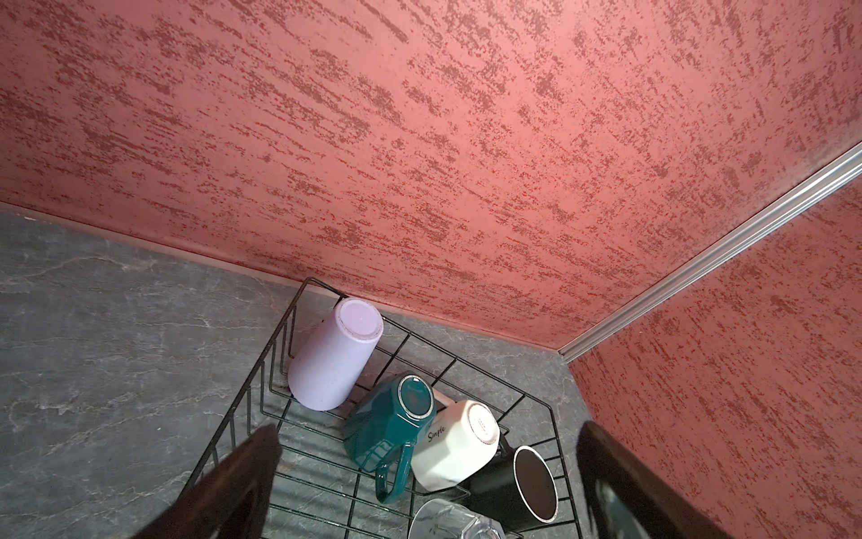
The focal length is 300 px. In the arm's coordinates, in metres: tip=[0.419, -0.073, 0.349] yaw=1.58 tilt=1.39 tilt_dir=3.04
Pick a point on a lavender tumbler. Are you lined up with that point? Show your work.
Lavender tumbler: at (327, 365)
Where the gripper would land if lowered vertically: below the image
Gap right in the image ≈ 0.015 m
Gap up in the image ≈ 0.164 m
Image right, in the arm's axes = (cos(yaw), sin(yaw)) = (cos(1.58), sin(1.58)) = (-0.009, 1.000)
Image up, in the arm's axes = (-sin(yaw), cos(yaw)) = (-1.000, -0.009)
Move = gap right × image right + gap up × image up = 0.015 × (-0.009, 1.000) + 0.164 × (-1.000, -0.009) = (-0.164, 0.014) m
Target = tip + move = (0.419, -0.073) + (-0.164, 0.014) = (0.255, -0.059) m
Length of the move = √((-0.164)² + 0.014²) = 0.165 m
Lined up (within 0.02 m)? 0.165 ≥ 0.02, so no
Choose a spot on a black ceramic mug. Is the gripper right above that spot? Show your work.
Black ceramic mug: at (513, 489)
Where the gripper would land if lowered vertically: below the image
Gap right in the image ≈ 0.269 m
Gap up in the image ≈ 0.089 m
Image right, in the arm's axes = (cos(yaw), sin(yaw)) = (cos(1.58), sin(1.58)) = (-0.009, 1.000)
Image up, in the arm's axes = (-sin(yaw), cos(yaw)) = (-1.000, -0.009)
Move = gap right × image right + gap up × image up = 0.269 × (-0.009, 1.000) + 0.089 × (-1.000, -0.009) = (-0.091, 0.268) m
Target = tip + move = (0.419, -0.073) + (-0.091, 0.268) = (0.328, 0.195) m
Length of the move = √((-0.091)² + 0.268²) = 0.283 m
Lined up (within 0.02 m)? 0.283 ≥ 0.02, so no
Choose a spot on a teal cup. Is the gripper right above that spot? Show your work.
Teal cup: at (390, 418)
Where the gripper would land if lowered vertically: below the image
Gap right in the image ≈ 0.090 m
Gap up in the image ≈ 0.119 m
Image right, in the arm's axes = (cos(yaw), sin(yaw)) = (cos(1.58), sin(1.58)) = (-0.009, 1.000)
Image up, in the arm's axes = (-sin(yaw), cos(yaw)) = (-1.000, -0.009)
Move = gap right × image right + gap up × image up = 0.090 × (-0.009, 1.000) + 0.119 × (-1.000, -0.009) = (-0.120, 0.089) m
Target = tip + move = (0.419, -0.073) + (-0.120, 0.089) = (0.299, 0.016) m
Length of the move = √((-0.120)² + 0.089²) = 0.149 m
Lined up (within 0.02 m)? 0.149 ≥ 0.02, so no
